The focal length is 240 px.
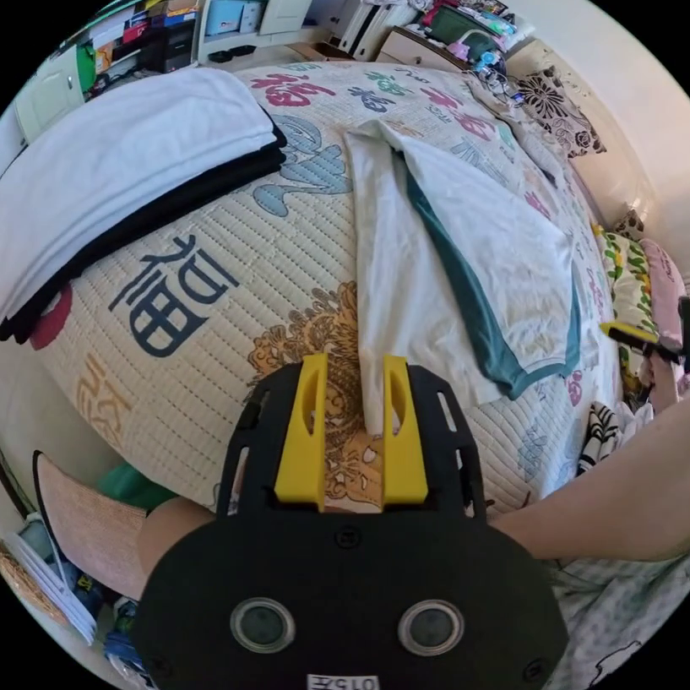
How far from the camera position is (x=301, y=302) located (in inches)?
7.06

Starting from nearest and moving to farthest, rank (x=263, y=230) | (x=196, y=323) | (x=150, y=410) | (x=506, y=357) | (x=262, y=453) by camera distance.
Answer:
(x=262, y=453), (x=150, y=410), (x=196, y=323), (x=263, y=230), (x=506, y=357)

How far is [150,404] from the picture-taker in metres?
0.120

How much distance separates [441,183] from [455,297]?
0.523 ft

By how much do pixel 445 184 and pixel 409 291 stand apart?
18.0cm

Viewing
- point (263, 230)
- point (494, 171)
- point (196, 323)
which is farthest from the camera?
point (494, 171)

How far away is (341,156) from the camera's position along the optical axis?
21.8 cm

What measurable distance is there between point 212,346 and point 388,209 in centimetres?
20.5

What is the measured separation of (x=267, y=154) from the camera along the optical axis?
0.548 feet

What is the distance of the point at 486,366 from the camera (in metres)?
0.216

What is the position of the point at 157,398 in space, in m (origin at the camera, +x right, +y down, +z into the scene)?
(-0.121, 0.033, 0.122)

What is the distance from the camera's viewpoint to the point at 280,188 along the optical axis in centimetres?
19.0

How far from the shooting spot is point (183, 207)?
147 millimetres

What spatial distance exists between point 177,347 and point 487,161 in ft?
1.877

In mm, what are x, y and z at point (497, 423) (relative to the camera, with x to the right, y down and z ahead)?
(170, 87, 223)

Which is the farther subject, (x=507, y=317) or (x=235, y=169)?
(x=507, y=317)

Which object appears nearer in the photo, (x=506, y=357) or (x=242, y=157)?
(x=242, y=157)

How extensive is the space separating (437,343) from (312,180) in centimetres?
20.0

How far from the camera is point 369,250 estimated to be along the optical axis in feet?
0.665

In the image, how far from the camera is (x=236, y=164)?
0.509ft

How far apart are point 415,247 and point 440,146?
9.24 inches

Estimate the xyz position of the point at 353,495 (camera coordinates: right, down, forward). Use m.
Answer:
(0.006, 0.117, 0.163)

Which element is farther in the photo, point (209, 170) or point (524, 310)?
point (524, 310)
